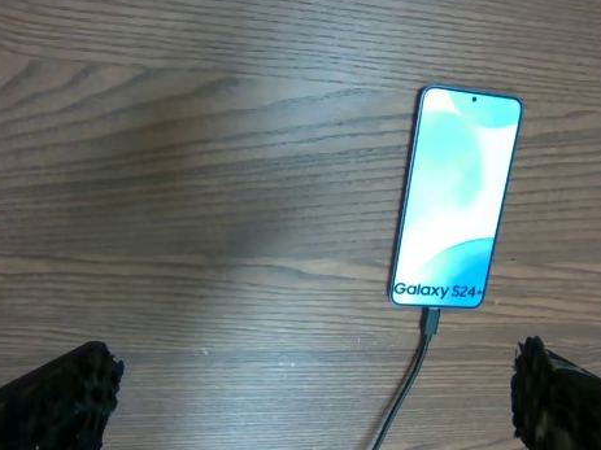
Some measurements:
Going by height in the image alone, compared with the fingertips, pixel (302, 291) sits higher.
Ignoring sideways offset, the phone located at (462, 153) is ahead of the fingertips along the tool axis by 21.2 centimetres.
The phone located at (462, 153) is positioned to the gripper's right.
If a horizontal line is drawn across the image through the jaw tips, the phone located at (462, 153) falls above it.
